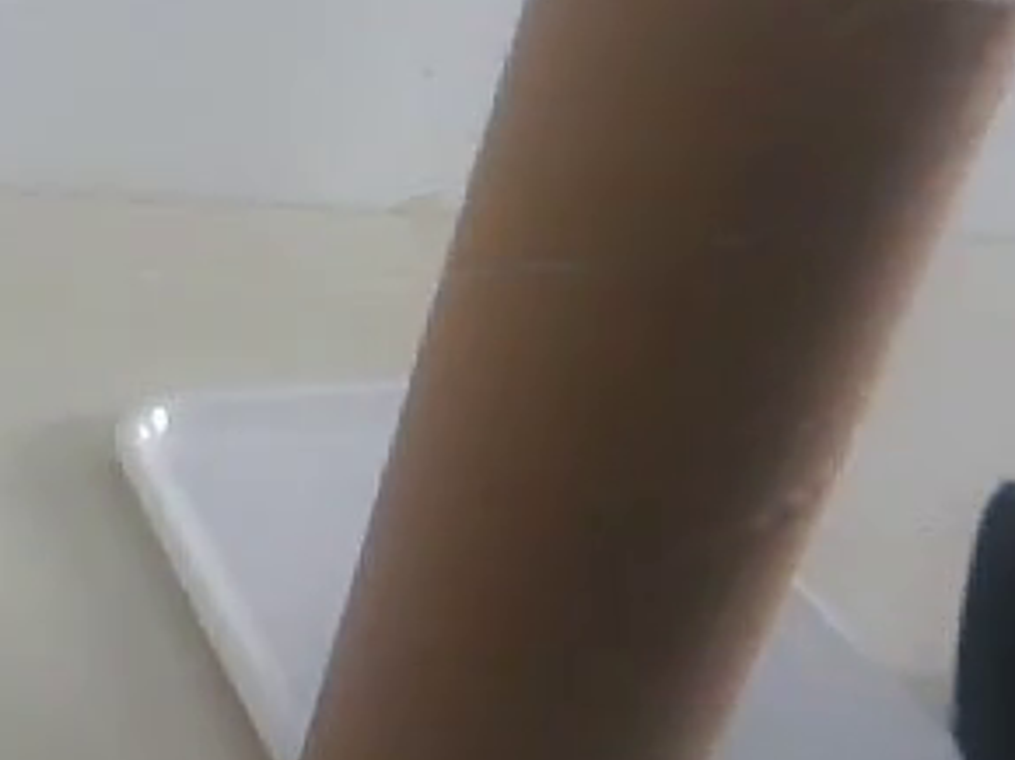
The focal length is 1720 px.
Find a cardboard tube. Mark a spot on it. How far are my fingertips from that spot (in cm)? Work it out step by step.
Where the fingertips would meet: pixel (427, 693), depth: about 12.0 cm
Cardboard tube: pixel (733, 134), depth: about 16.2 cm
Ahead = object depth - fingertip depth = 16.2 - 12.0 = 4.2 cm
Right of the fingertips: about 2.9 cm
Down from the fingertips: about -4.1 cm
Straight-line distance = sqrt(ahead^2 + right^2 + down^2) = sqrt(4.2^2 + 2.9^2 + (-4.1)^2) = 6.5 cm
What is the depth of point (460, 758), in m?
0.199
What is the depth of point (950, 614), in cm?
56.6
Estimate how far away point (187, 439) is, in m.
0.543
